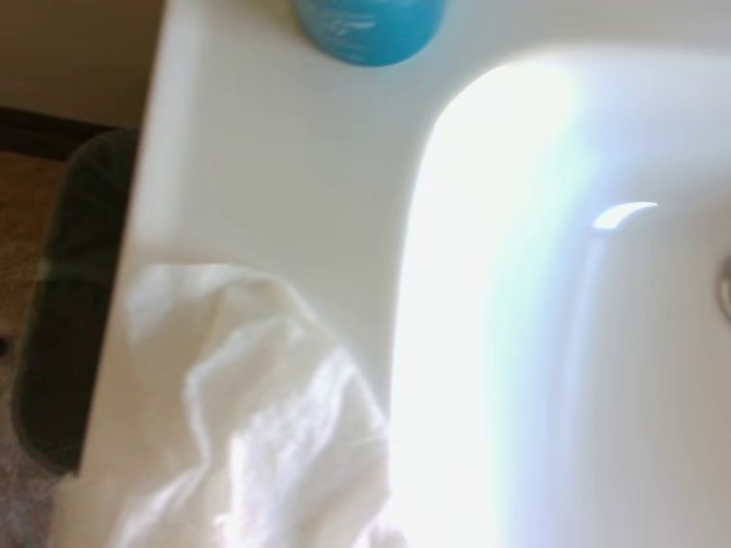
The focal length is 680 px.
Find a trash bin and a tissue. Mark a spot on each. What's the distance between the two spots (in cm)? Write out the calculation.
Trash bin: pixel (70, 298), depth ≈ 75.6 cm
Tissue: pixel (246, 422), depth ≈ 25.2 cm
Gap in the image plane ≈ 28.9 cm
Depth gap = 75.6 − 25.2 = 50.4 cm
Straight-line distance = √(gap in the image plane² + depth gap²) = √(28.9² + 50.4²) = 58.1 cm
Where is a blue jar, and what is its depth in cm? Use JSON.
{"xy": [368, 24], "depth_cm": 26.4}
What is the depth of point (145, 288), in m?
0.265
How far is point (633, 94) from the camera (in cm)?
30.9
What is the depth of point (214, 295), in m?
0.268
